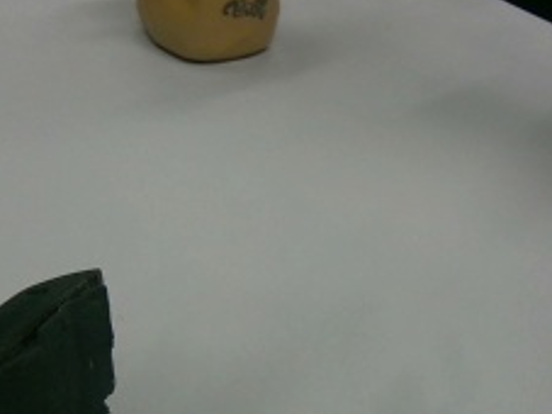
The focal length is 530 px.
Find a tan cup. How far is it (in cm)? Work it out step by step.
Position in the image: (207, 20)
Endpoints: (144, 21), (276, 21)
Apparent span = 276 − 144 = 132 px
Actual span ≈ 7.7 cm
Distance from the camera = focal length × actual span ÷ apparent span = 530 × 7.7 ÷ 132 = 30.9 cm
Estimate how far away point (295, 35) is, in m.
0.368
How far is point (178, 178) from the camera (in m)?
0.235
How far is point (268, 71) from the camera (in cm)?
32.3
